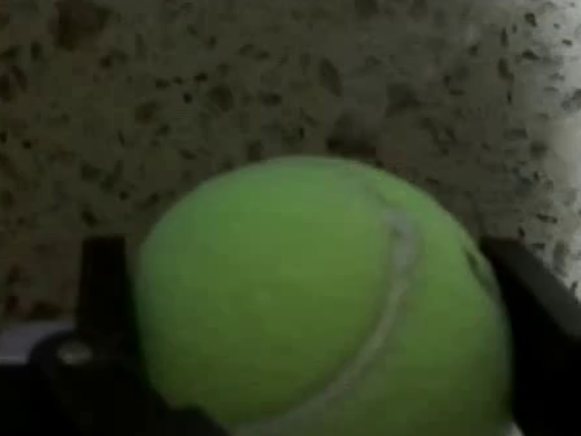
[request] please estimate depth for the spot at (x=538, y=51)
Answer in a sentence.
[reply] Looking through the camera, the spot at (x=538, y=51) is about 20.8 centimeters away.
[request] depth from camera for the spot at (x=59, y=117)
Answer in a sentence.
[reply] From the lens, the spot at (x=59, y=117) is about 18.2 centimeters away.
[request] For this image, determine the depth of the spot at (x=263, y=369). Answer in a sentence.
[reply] The estimated depth of the spot at (x=263, y=369) from the camera is 13.3 centimeters.
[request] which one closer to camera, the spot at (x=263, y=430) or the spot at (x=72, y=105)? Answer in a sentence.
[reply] Comparing the spot at (x=263, y=430) and the spot at (x=72, y=105), the smaller distance from the camera belongs to the spot at (x=263, y=430).
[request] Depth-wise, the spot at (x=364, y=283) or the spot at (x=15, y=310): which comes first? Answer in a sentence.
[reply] Between the spot at (x=364, y=283) and the spot at (x=15, y=310), the one that comes first in depth is the spot at (x=364, y=283).
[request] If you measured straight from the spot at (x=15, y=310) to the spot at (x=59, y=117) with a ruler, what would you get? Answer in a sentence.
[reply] The distance separating the spot at (x=15, y=310) and the spot at (x=59, y=117) is roughly 3.9 centimeters.
